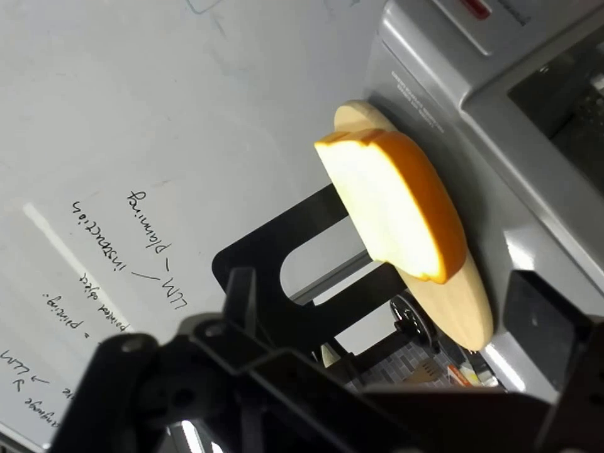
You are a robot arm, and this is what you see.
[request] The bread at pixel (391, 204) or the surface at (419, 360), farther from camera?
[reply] The surface at (419, 360)
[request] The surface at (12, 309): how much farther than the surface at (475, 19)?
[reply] 716 mm
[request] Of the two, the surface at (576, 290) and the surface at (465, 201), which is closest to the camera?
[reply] The surface at (576, 290)
